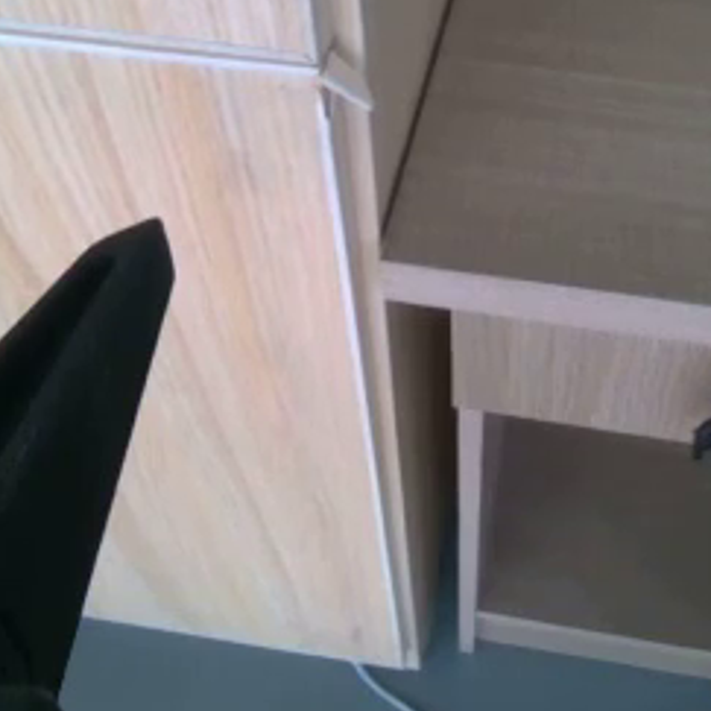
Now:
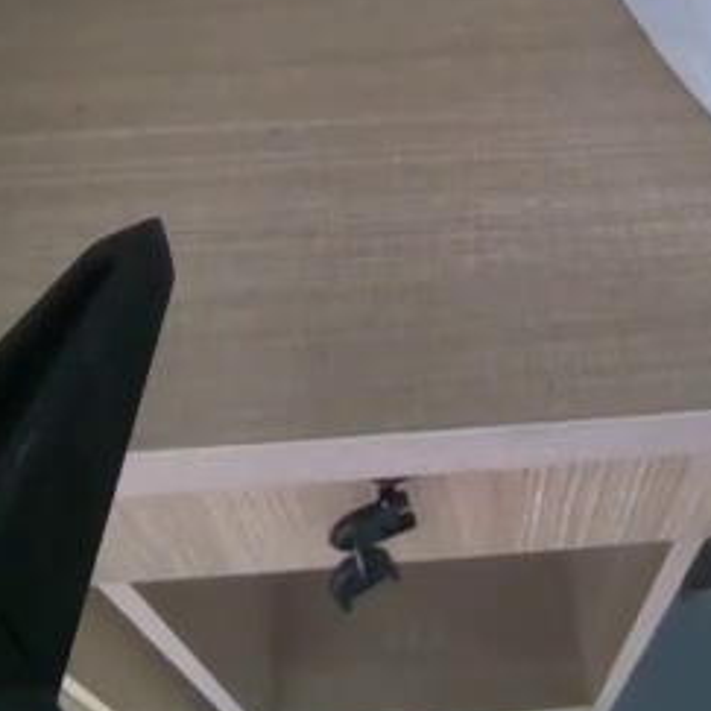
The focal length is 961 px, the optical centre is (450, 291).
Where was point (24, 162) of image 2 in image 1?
[533, 86]
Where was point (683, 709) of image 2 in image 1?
out of view
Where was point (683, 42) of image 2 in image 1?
out of view
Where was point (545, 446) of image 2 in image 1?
out of view
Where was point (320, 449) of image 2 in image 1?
out of view
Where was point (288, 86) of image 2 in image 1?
out of view
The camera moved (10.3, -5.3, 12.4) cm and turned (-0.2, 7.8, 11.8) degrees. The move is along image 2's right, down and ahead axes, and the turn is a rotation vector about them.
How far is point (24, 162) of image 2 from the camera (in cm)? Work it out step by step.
Match in image 1: (533, 86)
Lens distortion: small
With the camera's turn undone = (533, 86) rotated by (0.2, -7.8, -11.8) degrees = (359, 83)
Parallax in x = 359 - 24 = 335 px
Pixels from centre = 359 - 450 = -91 px
Depth = (focal length * move right - pixels from centre * move ahead) / parallax = (961 * 10.3 - (-91) * 12.4) / 335 = (9898.3 - (-1128.4)) / 335 = 11026.7 / 335 = 32.9 cm
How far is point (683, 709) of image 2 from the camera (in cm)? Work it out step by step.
Match in image 1: out of view, so can't triangulate
Depth ~ 84.7 cm
